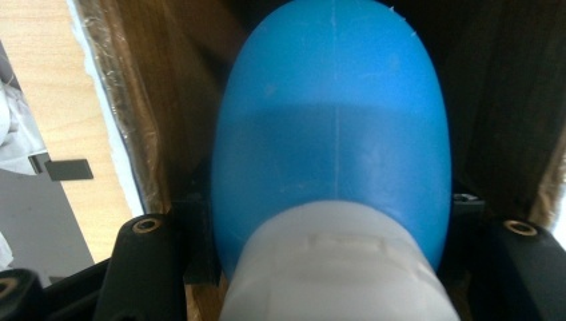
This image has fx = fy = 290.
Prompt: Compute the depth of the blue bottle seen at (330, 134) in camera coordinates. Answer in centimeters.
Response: The blue bottle seen at (330, 134) sits about 6.6 centimeters away.

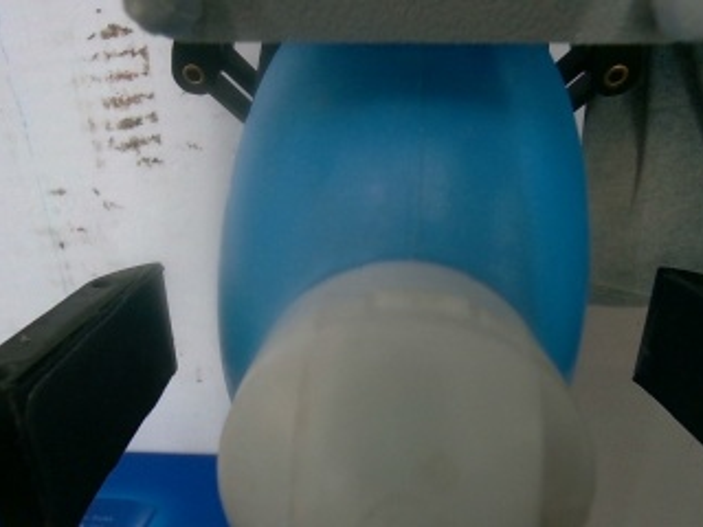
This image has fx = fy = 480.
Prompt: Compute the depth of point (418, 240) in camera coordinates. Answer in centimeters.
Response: Point (418, 240) sits about 8.5 centimeters away.

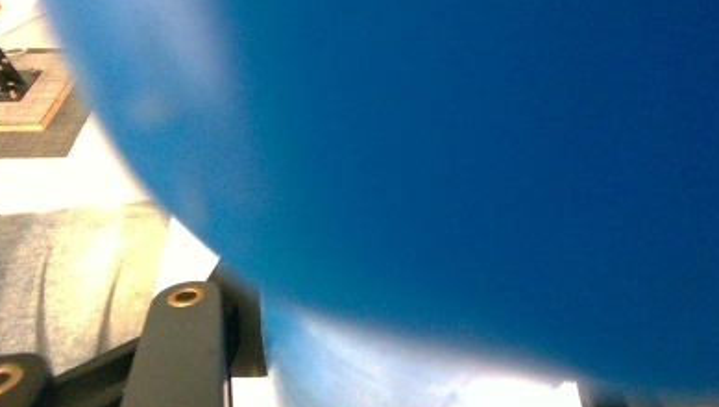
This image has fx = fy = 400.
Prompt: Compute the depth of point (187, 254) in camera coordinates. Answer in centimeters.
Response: Point (187, 254) sits about 21.8 centimeters away.

